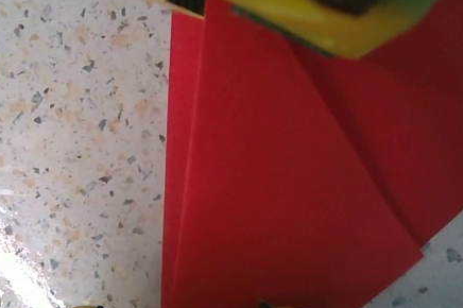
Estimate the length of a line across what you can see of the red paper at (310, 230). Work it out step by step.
True size ≈ 6.1 cm
Edge pixels: (182, 208), (417, 249)
Size in the image = √((417 − 182)² + (249 − 208)²) = 239 px
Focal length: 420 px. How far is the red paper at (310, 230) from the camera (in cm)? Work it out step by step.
Distance from the camera = focal length × true size / size in the image = 420 × 6.1 / 239 = 10.7 cm
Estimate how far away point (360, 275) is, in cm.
10.7
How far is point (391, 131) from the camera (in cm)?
10.6
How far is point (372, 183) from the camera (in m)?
0.108
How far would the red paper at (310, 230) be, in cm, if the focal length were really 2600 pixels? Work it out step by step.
Distance from the camera = focal length × true size / size in the image = 2600 × 6.1 / 239 = 66.4 cm
